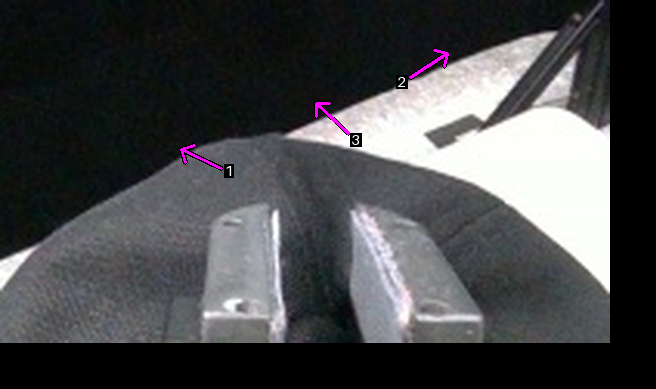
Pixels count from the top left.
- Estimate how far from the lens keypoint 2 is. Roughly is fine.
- 1.4 m
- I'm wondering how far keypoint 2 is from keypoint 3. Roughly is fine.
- 0.3 m
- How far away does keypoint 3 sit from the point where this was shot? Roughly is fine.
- 1.3 m
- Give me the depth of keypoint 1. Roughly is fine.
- 1.2 m
